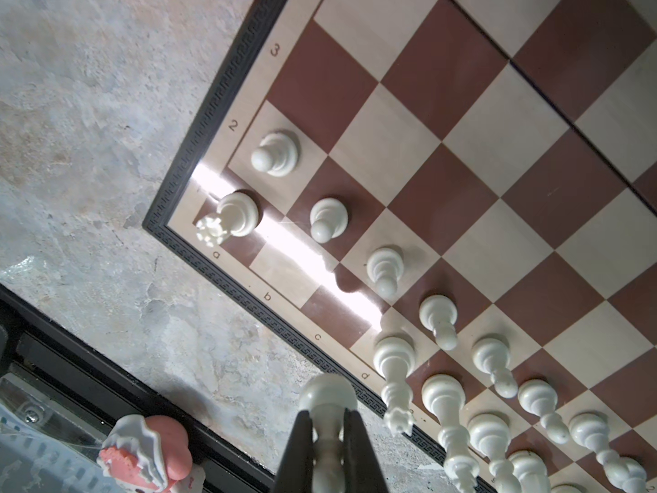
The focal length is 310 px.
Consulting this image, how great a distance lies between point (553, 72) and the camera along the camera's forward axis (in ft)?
0.349

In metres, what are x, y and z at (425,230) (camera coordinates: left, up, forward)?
(-0.040, 0.006, 0.129)

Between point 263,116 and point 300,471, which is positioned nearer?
point 300,471

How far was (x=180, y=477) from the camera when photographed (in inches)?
6.77

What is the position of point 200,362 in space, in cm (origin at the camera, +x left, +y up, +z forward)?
(7.8, -6.7, 18.6)

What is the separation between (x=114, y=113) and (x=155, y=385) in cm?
15.2

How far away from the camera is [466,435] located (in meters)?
0.126

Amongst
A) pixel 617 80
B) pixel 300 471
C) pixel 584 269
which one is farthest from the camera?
pixel 584 269

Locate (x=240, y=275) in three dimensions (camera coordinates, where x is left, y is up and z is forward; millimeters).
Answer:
(42, -13, 148)

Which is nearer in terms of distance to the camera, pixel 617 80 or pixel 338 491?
pixel 338 491

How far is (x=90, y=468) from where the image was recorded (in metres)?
0.223

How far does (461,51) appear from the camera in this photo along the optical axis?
4.24 inches

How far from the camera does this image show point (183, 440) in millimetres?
185

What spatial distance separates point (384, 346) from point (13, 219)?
0.694 ft

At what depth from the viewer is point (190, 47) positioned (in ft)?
0.435

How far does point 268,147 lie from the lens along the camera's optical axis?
0.107 m

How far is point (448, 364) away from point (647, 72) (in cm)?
12.5

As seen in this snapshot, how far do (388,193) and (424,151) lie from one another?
2.0 centimetres

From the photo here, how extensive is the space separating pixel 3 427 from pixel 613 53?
1.273 ft

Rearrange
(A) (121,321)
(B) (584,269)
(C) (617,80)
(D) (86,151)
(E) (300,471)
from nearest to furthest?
(E) (300,471) < (C) (617,80) < (B) (584,269) < (D) (86,151) < (A) (121,321)

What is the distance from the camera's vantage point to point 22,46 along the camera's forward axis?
0.142 meters

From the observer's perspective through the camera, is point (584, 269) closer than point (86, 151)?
Yes

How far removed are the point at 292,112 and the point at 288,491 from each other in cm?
11.3
